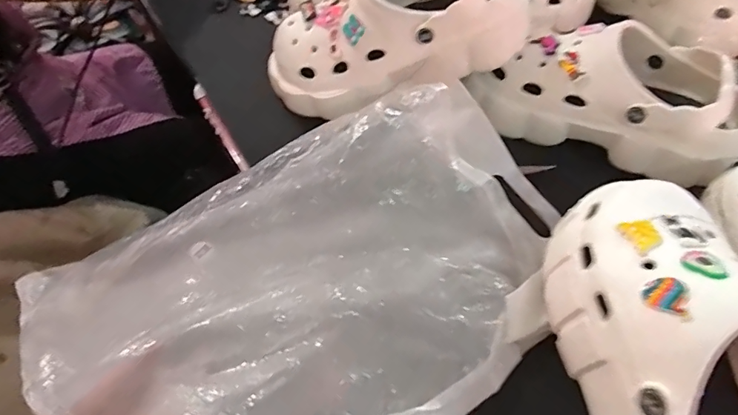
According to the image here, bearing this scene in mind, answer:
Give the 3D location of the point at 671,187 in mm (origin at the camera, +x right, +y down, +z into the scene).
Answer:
(226, -15, 316)

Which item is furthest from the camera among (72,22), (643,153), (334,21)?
(72,22)

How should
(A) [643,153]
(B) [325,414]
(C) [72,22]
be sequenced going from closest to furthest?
(B) [325,414] → (A) [643,153] → (C) [72,22]

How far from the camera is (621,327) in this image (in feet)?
0.843

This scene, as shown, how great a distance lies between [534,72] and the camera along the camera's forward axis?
1.364ft

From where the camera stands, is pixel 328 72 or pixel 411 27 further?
pixel 328 72

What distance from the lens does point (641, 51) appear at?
41.4 centimetres

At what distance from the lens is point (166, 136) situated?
2.861ft

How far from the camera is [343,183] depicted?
391 millimetres

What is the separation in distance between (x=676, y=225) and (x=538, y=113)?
17.6 centimetres

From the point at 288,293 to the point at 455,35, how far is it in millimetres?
264

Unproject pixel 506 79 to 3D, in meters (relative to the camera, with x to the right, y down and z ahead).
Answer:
(0.138, -0.128, 0.428)

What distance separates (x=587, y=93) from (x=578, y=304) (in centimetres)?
20.4

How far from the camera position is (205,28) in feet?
2.015

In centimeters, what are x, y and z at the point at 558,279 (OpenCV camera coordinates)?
(13.8, 5.2, 31.4)

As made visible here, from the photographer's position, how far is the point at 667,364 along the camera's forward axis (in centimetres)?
23.0

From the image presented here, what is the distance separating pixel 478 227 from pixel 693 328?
17.4cm

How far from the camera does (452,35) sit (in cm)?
38.7

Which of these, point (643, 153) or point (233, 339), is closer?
point (233, 339)

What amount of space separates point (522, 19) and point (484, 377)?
316 mm

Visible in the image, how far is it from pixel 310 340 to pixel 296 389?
0.031 metres

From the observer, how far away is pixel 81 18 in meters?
1.155

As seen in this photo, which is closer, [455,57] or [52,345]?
[52,345]
